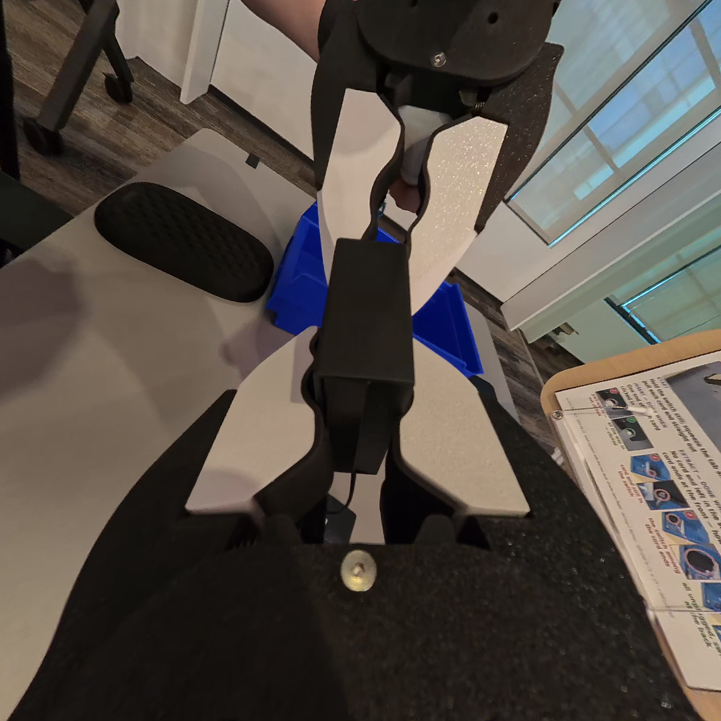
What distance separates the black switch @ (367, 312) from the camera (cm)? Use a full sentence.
Relative to the camera, the black switch @ (367, 312) sits at a depth of 8.3 centimeters.

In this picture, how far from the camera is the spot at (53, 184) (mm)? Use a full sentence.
The spot at (53, 184) sits 1118 millimeters from the camera.

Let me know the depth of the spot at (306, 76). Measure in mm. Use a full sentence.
Looking through the camera, the spot at (306, 76) is about 2157 millimeters away.

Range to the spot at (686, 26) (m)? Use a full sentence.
The camera is separated from the spot at (686, 26) by 1.978 meters.

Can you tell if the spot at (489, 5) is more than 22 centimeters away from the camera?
no

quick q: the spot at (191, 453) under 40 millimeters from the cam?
no

